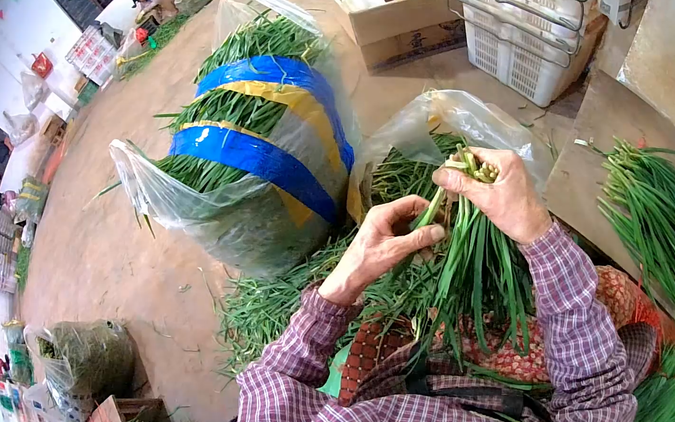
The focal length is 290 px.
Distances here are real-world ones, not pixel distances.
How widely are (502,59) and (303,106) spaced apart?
0.795 meters

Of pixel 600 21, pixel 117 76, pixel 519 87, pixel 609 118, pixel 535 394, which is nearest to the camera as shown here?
pixel 535 394

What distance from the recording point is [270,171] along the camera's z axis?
1.574ft

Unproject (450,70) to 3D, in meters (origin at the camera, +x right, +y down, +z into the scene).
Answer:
(0.452, -0.590, 1.043)

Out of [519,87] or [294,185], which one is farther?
[519,87]

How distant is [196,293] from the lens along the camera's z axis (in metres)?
1.011

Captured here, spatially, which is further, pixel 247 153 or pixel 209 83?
pixel 209 83

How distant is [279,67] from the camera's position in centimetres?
48.3

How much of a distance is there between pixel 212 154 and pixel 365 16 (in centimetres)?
80.6

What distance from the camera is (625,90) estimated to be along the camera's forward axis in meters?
0.374

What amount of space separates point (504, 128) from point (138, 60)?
387.2cm

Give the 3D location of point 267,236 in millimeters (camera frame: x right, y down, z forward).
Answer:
(-143, 50, 581)

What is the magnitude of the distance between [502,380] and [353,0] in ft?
3.805

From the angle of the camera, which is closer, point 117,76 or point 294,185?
point 294,185

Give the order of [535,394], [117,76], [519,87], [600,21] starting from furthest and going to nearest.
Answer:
1. [117,76]
2. [519,87]
3. [600,21]
4. [535,394]

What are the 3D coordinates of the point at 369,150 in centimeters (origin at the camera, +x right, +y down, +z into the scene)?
(8.1, -15.6, 73.8)

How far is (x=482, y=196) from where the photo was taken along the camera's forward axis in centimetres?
23.8

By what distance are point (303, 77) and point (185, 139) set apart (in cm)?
26.7

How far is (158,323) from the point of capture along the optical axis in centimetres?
101.6

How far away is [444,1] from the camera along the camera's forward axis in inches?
33.15

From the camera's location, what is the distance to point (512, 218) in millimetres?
219

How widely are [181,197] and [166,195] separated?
0.029m

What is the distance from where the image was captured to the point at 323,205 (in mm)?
672
